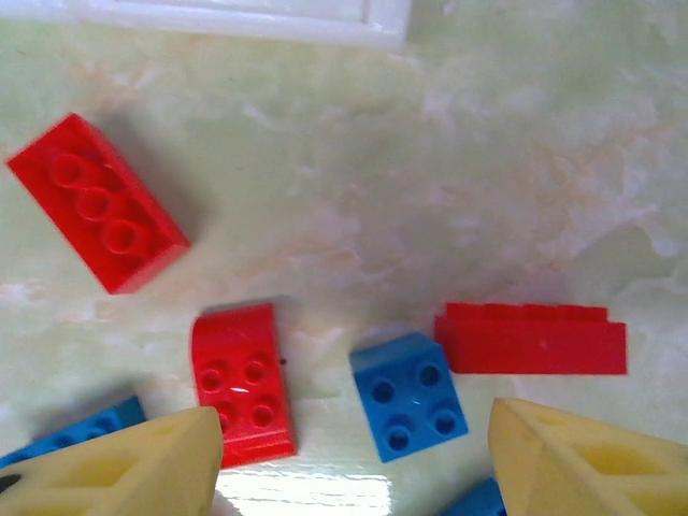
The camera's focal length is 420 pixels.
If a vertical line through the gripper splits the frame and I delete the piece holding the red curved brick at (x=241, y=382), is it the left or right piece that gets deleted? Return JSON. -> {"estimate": "left"}
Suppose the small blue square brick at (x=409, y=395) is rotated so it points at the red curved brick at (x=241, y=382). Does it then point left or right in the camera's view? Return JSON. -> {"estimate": "left"}
